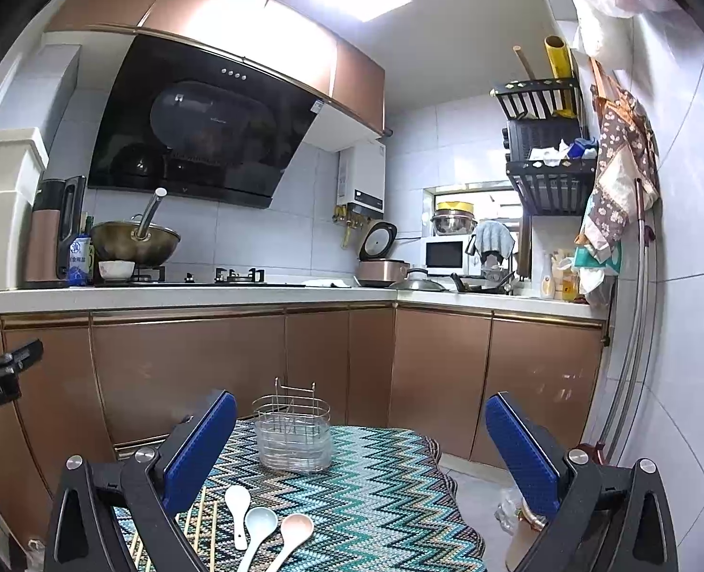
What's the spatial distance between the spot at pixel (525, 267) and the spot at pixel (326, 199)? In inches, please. It comes to 47.8 inches.
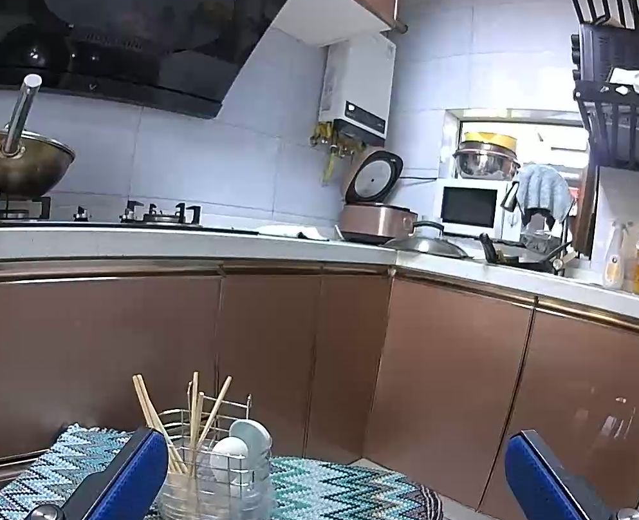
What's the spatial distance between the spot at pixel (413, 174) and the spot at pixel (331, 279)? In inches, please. It comes to 39.0 inches.
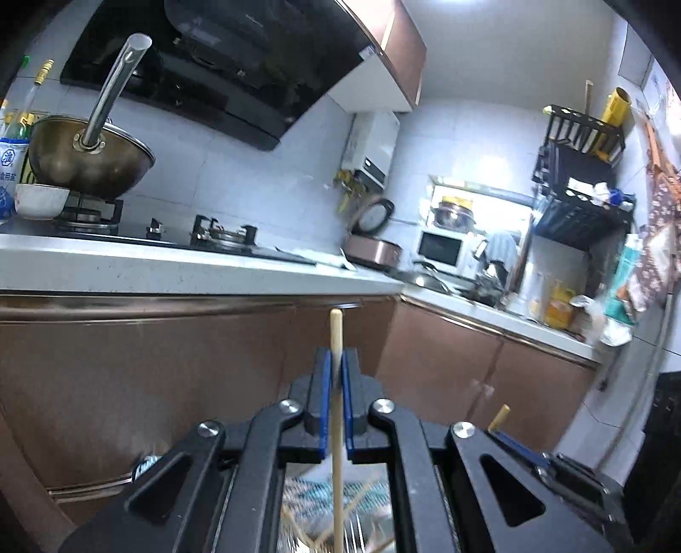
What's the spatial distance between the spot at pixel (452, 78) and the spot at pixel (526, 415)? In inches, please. It comes to 75.2 inches.
